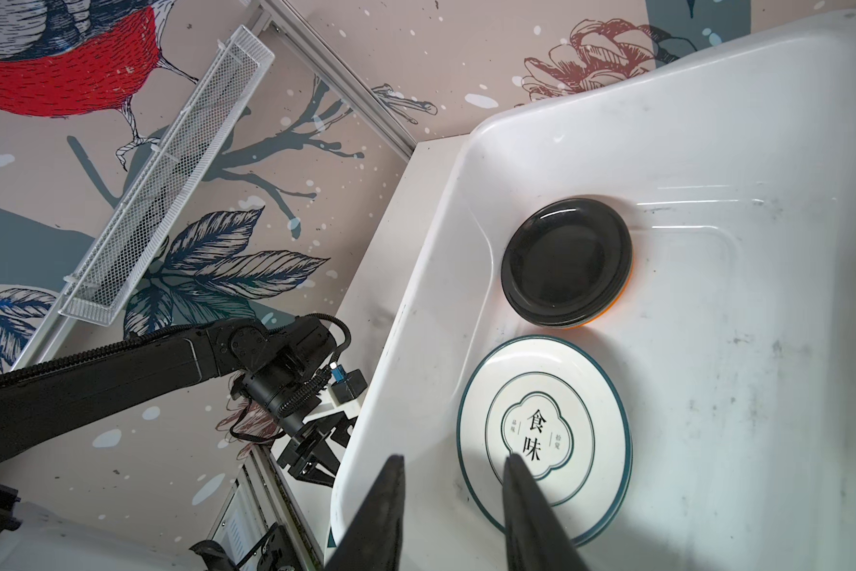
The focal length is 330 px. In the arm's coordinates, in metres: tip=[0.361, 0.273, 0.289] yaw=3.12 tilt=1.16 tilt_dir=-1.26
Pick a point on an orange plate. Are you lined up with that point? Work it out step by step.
Orange plate: pixel (598, 316)
Where the gripper would land if lowered vertically: (644, 495)
Error right in the picture ≈ 0.007 m, after correcting for the viewing angle (in raw pixels, the point is left of the landing spot)
Error up in the picture ≈ 0.148 m
Picture right, in the arm's axes = (cos(yaw), sin(yaw)) = (cos(3.12), sin(3.12)) = (-1.000, 0.022)
Picture up, in the arm's axes = (-sin(yaw), cos(yaw)) = (-0.022, -1.000)
Move = error right · picture right + error up · picture up = 0.007 · (-1.000, 0.022) + 0.148 · (-0.022, -1.000) = (-0.010, -0.148) m
Target = tip + move = (0.361, 0.273) + (-0.010, -0.148) = (0.351, 0.125) m
Length of the move = √((-0.010)² + (-0.148)²) = 0.148 m
Lined up (within 0.02 m)? 0.148 ≥ 0.02, so no
